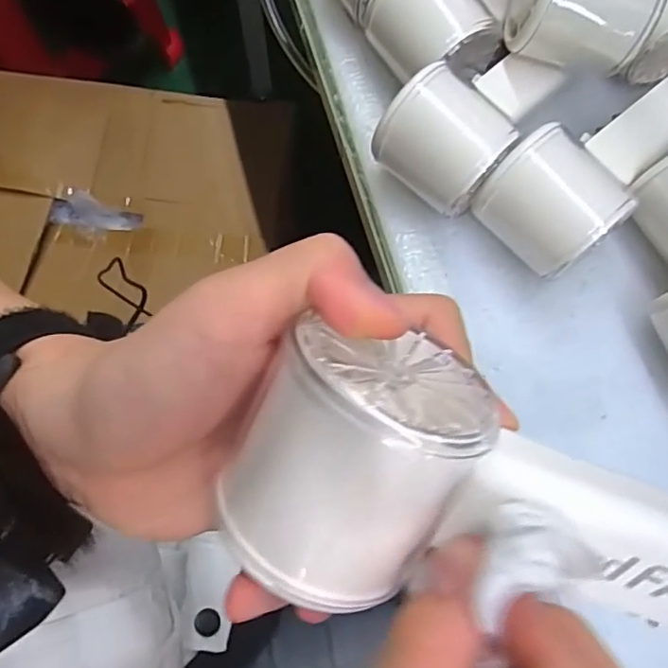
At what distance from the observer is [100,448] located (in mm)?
145

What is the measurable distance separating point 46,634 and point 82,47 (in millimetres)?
1103

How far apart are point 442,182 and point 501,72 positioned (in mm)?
80

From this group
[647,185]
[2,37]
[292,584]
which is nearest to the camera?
[292,584]

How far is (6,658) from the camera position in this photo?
18.8 centimetres

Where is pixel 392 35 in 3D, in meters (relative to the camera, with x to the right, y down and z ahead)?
(0.033, -0.169, 0.322)

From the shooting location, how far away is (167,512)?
0.533 ft

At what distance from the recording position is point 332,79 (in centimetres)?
34.3

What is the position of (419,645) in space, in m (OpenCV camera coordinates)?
(0.019, 0.069, 0.127)

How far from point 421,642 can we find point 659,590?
2.85 inches

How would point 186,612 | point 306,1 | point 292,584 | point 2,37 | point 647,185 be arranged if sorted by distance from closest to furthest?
1. point 292,584
2. point 647,185
3. point 186,612
4. point 306,1
5. point 2,37

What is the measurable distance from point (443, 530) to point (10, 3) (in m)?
1.156

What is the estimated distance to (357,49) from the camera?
1.137 ft

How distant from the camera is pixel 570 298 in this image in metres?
0.303

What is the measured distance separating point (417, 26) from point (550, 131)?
0.107 m

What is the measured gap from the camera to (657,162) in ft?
0.916

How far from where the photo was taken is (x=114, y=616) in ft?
0.688

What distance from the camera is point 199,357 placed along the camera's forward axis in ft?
0.434

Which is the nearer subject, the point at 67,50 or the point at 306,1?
the point at 306,1

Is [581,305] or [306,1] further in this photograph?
[306,1]

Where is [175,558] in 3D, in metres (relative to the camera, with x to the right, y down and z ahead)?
(-0.082, 0.116, 0.295)

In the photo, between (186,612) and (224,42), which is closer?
(186,612)
